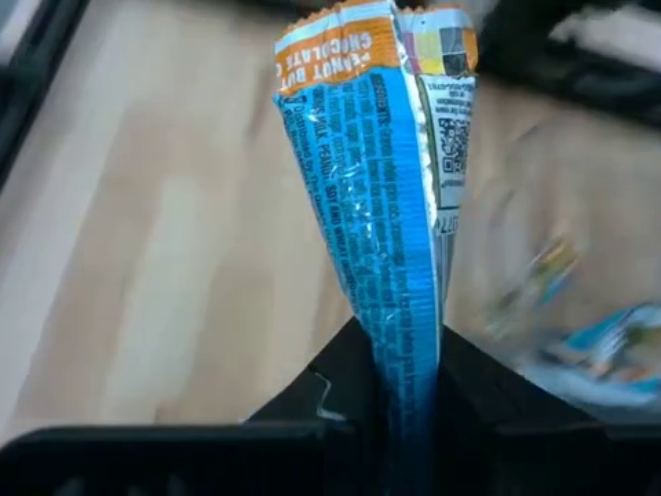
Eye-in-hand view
distance camera the surface at (x=437, y=80)
(in millimeters) Answer in a sentence. I'd estimate 77 mm.
Estimate the real-world distance between the surface at (x=121, y=288) and the surface at (x=167, y=59). (in millimeters) Answer in a sentence. It comes to 177 mm.
At what distance from the camera does the surface at (x=422, y=422) appear (millimeters)? Tell me briefly. Approximately 81 mm.
Please determine how far apart the surface at (x=422, y=422) and the surface at (x=519, y=97) are. (in millimeters) Answer in a sentence. It's about 410 mm.
Depth comparison between the surface at (x=149, y=70) and the surface at (x=121, y=288): which is farther? Tell me briefly. Looks like the surface at (x=149, y=70).
How far apart are the surface at (x=437, y=80) and the surface at (x=149, y=70) in real space, point to point (millimeters)? Tell me briefly. Around 314 mm.
